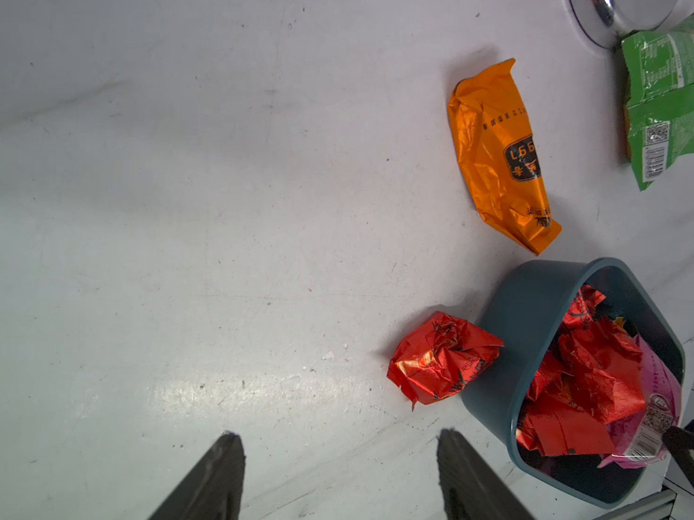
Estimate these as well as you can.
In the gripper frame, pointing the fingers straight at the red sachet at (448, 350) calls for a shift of 9.2 centimetres right and 6.9 centimetres down.
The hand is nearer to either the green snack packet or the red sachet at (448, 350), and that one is the red sachet.
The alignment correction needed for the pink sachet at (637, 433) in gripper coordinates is 25.5 centimetres right and 14.1 centimetres down.
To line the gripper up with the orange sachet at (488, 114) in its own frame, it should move 11.0 centimetres right and 7.8 centimetres up.
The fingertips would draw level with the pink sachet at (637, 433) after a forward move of 10.5 centimetres.
